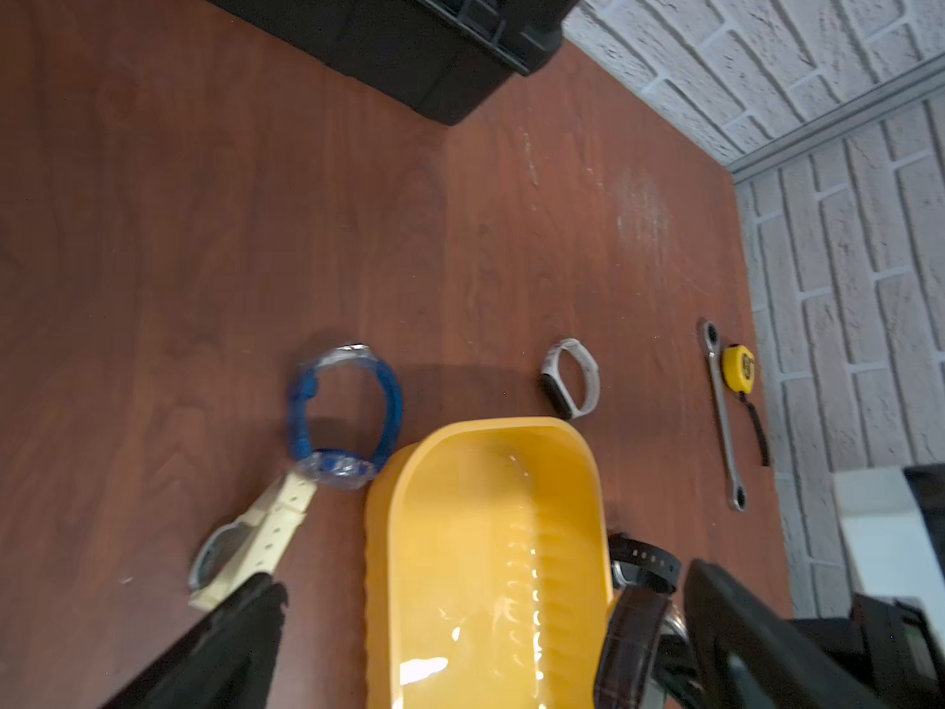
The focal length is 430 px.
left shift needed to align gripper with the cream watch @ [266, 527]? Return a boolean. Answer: true
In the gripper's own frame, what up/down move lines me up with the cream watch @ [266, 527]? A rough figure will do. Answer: Move 8 centimetres down.
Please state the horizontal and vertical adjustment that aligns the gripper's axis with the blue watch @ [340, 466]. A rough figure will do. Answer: The gripper should go 8 centimetres left and 8 centimetres down.
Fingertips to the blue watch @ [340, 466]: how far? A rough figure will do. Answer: It's 16 centimetres.
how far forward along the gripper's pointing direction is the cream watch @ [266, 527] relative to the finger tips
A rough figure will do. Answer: Approximately 8 centimetres.
